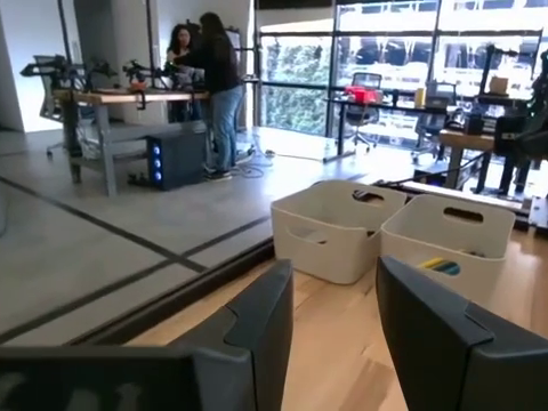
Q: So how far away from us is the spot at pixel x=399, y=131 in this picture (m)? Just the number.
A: 4.60
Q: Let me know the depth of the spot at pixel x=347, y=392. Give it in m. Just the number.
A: 0.30
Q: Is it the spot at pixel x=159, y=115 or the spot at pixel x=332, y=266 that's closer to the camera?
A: spot at pixel x=332, y=266
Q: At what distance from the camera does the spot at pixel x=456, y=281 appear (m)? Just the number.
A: 0.37
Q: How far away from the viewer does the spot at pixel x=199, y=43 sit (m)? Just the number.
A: 3.57
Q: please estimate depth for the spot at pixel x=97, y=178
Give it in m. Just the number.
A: 3.92
